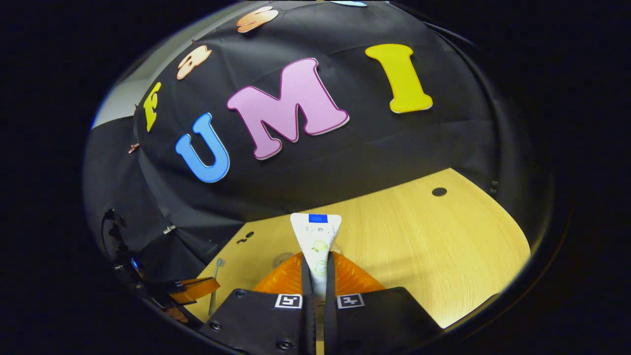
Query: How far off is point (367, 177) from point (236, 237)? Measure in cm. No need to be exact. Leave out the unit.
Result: 72
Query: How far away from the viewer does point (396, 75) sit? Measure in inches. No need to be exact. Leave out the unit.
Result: 14
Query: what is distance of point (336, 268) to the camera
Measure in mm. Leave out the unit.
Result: 107
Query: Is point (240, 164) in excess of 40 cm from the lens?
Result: Yes.
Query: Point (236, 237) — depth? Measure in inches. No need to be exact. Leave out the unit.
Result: 28
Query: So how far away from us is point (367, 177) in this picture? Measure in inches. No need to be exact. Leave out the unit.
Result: 22
